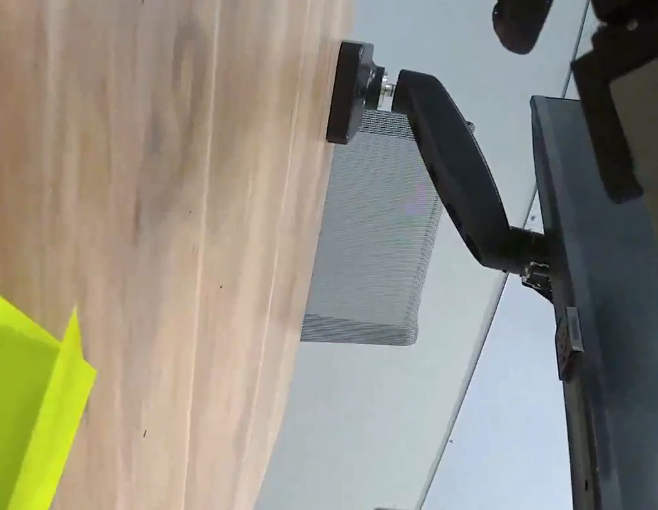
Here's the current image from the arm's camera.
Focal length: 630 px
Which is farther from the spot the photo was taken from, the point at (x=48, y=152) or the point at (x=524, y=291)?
The point at (x=524, y=291)
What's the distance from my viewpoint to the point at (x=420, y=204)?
4.0 feet
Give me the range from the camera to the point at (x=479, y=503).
8.3 feet
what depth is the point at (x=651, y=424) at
1.2 feet
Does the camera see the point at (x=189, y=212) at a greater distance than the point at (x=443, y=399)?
No
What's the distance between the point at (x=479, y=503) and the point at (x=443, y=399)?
1.7 feet
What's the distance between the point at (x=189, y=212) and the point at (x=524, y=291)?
6.8 feet
